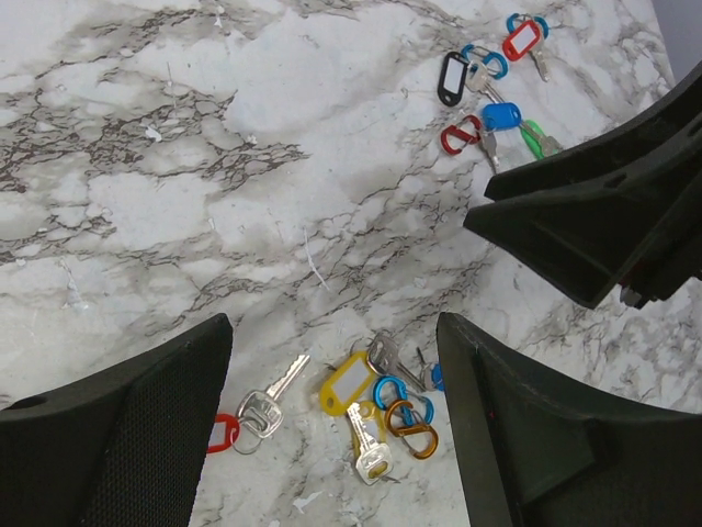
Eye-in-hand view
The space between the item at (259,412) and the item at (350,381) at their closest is 0.6 inches.
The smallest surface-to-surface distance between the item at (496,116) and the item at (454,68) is 0.9 inches.
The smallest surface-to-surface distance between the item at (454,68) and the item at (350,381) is 8.2 inches.
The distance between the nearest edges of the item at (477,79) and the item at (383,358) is 8.9 inches.
